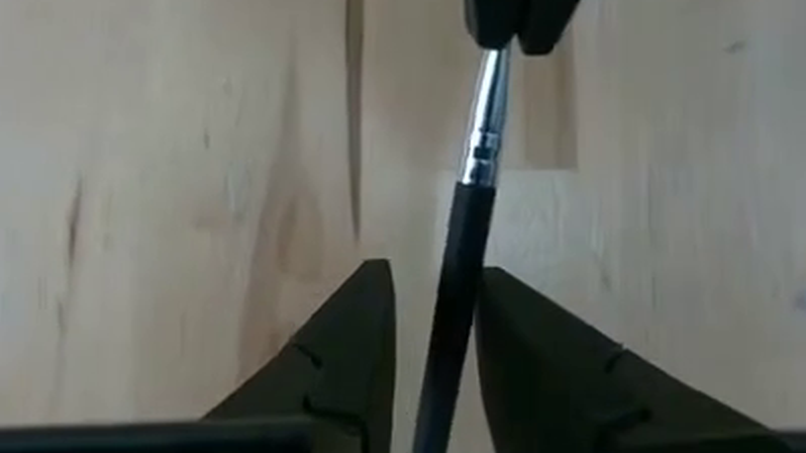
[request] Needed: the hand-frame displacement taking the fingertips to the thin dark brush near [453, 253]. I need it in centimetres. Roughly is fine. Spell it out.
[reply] Right: zero centimetres, up: one centimetre, back: one centimetre
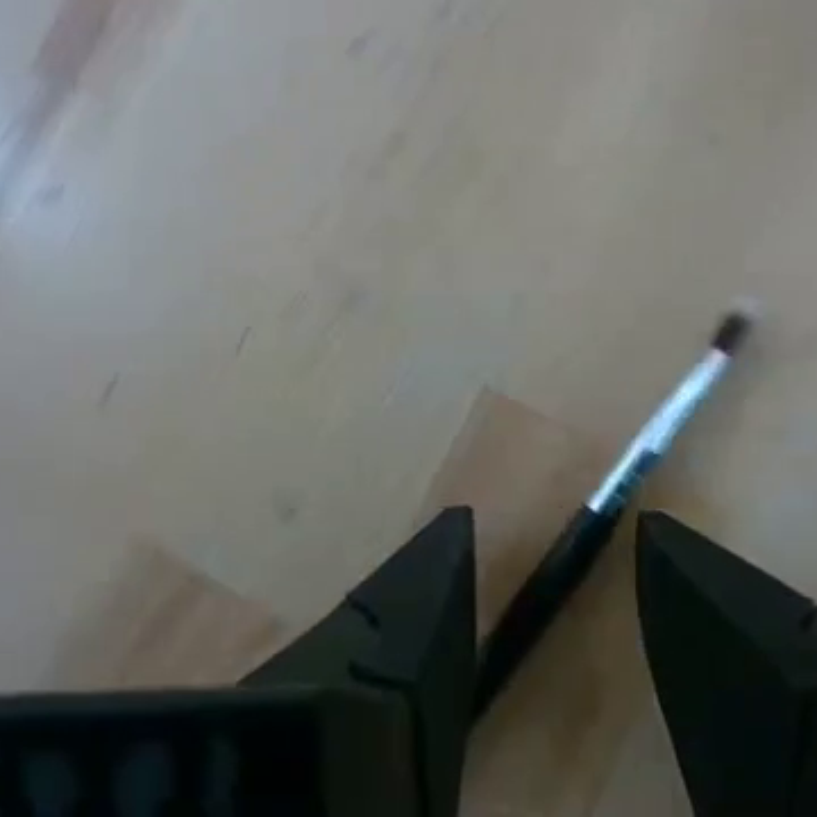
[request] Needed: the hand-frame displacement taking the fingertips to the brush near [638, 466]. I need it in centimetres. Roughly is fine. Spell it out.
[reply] Right: one centimetre, up: one centimetre, forward: zero centimetres
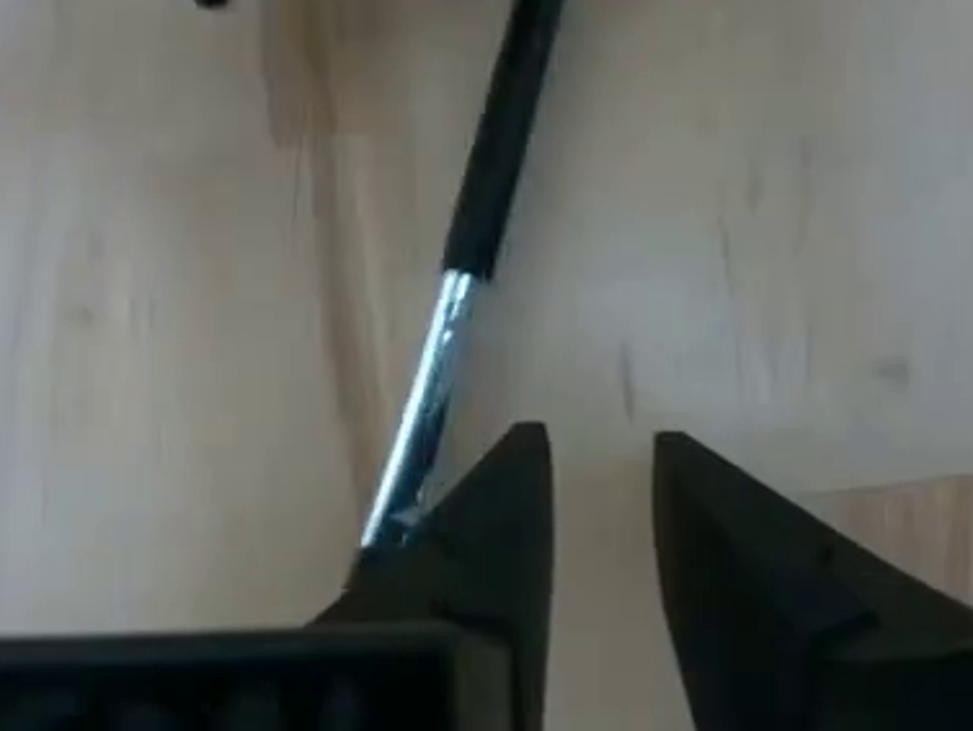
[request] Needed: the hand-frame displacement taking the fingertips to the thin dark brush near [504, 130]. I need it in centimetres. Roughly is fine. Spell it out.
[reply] Left: one centimetre, up: four centimetres, forward: four centimetres
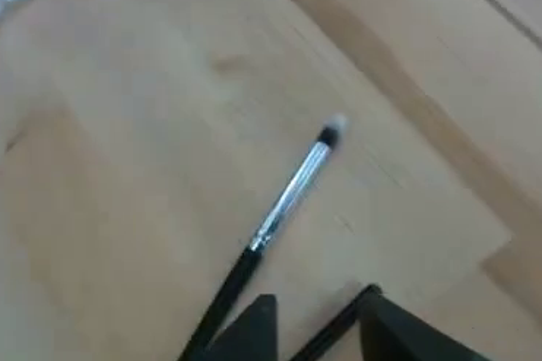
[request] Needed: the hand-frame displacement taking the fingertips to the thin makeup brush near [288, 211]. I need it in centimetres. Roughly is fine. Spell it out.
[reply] Left: one centimetre, up: one centimetre, forward: five centimetres
